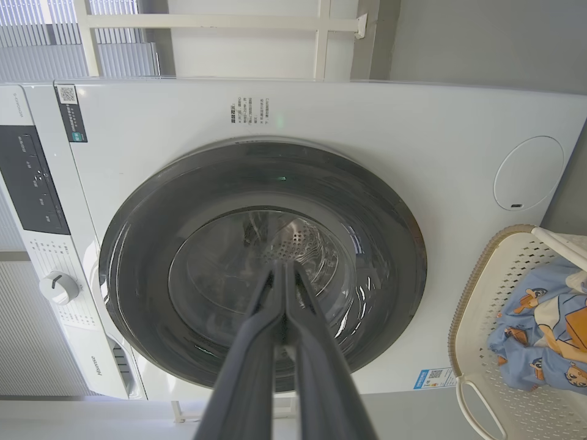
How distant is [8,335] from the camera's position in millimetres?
1261

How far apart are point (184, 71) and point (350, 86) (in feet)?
3.037

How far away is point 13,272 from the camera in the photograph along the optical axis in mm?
1141

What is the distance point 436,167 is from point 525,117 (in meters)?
0.124

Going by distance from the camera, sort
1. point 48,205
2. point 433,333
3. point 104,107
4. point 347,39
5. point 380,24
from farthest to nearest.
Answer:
point 347,39 → point 380,24 → point 433,333 → point 48,205 → point 104,107

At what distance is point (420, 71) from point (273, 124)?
65.3 cm

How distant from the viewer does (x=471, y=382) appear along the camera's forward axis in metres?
0.474

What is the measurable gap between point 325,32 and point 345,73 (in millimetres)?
163

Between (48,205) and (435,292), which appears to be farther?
(435,292)

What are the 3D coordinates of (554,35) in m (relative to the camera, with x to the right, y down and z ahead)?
(0.397, -0.281, 0.459)

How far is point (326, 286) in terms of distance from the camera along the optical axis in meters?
0.529

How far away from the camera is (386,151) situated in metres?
0.385

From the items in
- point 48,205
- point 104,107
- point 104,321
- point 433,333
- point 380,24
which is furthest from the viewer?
point 380,24

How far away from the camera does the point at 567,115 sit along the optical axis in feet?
1.307

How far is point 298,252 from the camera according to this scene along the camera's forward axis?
509 millimetres

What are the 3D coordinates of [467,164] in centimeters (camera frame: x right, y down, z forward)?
(22.8, -7.3, 40.8)

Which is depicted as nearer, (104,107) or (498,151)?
(104,107)

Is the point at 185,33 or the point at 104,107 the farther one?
the point at 185,33

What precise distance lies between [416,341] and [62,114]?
2.093ft

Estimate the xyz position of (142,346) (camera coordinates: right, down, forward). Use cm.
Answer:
(-23.9, 20.2, 46.2)

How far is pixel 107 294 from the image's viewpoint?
16.07 inches

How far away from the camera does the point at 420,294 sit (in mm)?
458

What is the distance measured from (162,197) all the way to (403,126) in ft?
0.985
